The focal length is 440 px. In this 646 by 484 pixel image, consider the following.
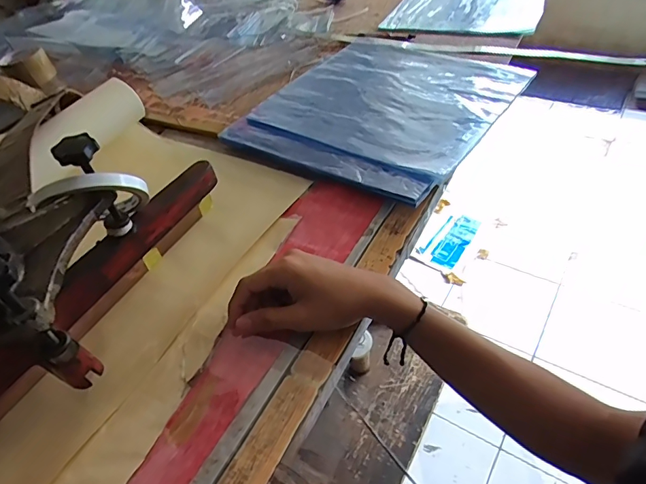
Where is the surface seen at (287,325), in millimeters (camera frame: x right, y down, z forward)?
(-30, 72, 380)

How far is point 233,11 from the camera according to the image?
3.194ft

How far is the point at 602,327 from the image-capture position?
4.244ft

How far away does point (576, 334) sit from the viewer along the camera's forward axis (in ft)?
4.20

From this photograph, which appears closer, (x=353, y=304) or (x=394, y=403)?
(x=353, y=304)

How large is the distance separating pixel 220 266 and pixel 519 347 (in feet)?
3.69

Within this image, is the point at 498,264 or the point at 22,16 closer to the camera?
the point at 22,16

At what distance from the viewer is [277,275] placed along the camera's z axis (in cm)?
38.1

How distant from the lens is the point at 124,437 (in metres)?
0.36

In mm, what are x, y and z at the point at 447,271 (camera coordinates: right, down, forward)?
(413, 98, 1469)

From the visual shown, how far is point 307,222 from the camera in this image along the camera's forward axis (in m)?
0.50

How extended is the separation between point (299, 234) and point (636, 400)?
44.31 inches

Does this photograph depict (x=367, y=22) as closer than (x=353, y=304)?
No

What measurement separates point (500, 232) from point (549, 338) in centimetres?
39.6

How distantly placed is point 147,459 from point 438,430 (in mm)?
939

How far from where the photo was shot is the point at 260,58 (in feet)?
2.60

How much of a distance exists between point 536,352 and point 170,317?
1134mm

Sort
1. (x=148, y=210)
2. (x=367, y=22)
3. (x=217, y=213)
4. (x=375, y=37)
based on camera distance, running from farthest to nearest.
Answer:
(x=367, y=22) → (x=375, y=37) → (x=217, y=213) → (x=148, y=210)

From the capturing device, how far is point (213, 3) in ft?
3.37

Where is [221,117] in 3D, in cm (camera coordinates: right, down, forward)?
(-15.4, -18.8, 66.7)

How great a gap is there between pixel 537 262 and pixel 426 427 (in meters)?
0.68

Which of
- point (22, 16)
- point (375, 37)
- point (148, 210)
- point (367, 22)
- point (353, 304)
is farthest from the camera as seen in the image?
point (22, 16)

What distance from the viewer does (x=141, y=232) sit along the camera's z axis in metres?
0.45
